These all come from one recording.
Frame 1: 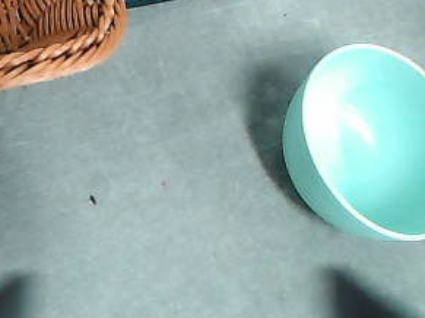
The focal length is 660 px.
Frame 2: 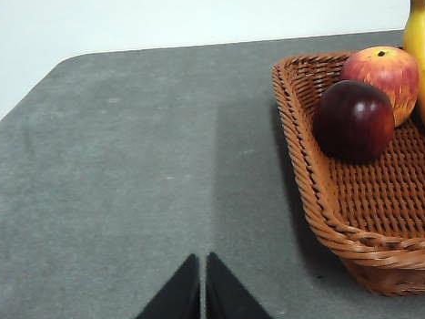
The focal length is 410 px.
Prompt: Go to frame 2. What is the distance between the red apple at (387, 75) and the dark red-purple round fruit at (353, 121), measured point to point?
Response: 6.5 centimetres

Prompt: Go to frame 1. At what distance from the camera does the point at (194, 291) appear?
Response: 36.7 centimetres

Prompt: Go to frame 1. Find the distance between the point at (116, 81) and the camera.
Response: 38.5 centimetres

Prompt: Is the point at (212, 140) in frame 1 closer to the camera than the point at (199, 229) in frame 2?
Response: no

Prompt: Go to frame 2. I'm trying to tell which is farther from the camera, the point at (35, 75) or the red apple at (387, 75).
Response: the point at (35, 75)

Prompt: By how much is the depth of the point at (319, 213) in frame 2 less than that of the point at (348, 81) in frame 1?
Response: 21.4 centimetres

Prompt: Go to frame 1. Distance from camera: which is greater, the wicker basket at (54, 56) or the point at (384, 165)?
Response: the point at (384, 165)

